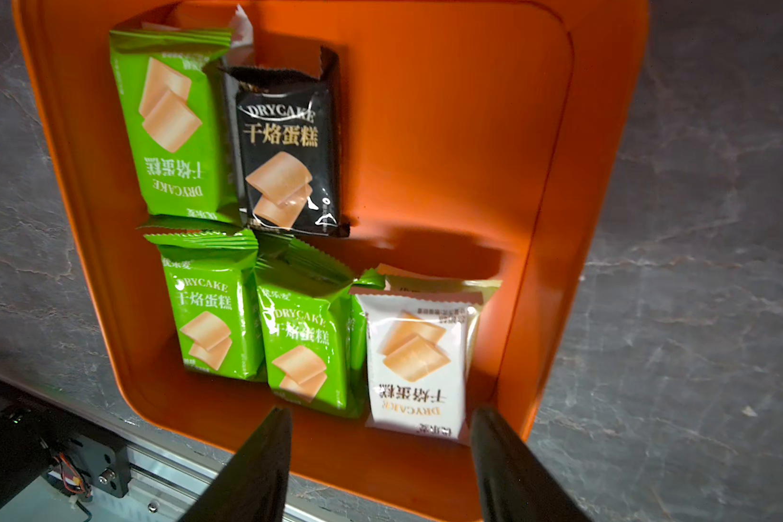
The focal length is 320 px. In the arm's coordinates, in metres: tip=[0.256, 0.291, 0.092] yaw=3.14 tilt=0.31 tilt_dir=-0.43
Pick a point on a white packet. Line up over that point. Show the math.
White packet: at (416, 324)
Where the gripper would land: (411, 332)
Offset right in the picture ≈ 0.002 m
Offset up in the picture ≈ 0.004 m
Picture right, in the arm's axes = (cos(yaw), sin(yaw)) = (cos(3.14), sin(3.14)) = (-1.000, 0.002)
Picture up, in the arm's axes = (-sin(yaw), cos(yaw)) = (-0.002, -1.000)
Move = offset right · picture right + offset up · picture up = 0.002 · (-1.000, 0.002) + 0.004 · (-0.002, -1.000) = (-0.002, -0.004) m
Goal = tip + move = (0.256, 0.291) + (-0.002, -0.004) = (0.254, 0.287) m
Distance to move = √((-0.002)² + (-0.004)²) = 0.004 m
Lined up to begin with (within 0.02 m)? 0.004 < 0.02, so yes
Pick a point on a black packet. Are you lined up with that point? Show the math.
Black packet: at (280, 101)
Where the gripper would land: (411, 332)
Offset right in the picture ≈ -0.059 m
Offset up in the picture ≈ 0.088 m
Picture right, in the arm's axes = (cos(yaw), sin(yaw)) = (cos(3.14), sin(3.14)) = (-1.000, 0.002)
Picture up, in the arm's axes = (-sin(yaw), cos(yaw)) = (-0.002, -1.000)
Move = offset right · picture right + offset up · picture up = -0.059 · (-1.000, 0.002) + 0.088 · (-0.002, -1.000) = (0.059, -0.088) m
Goal = tip + move = (0.256, 0.291) + (0.059, -0.088) = (0.315, 0.203) m
Distance to move = √(0.059² + (-0.088)²) = 0.106 m
Lined up (within 0.02 m)? 0.106 ≥ 0.02, so no
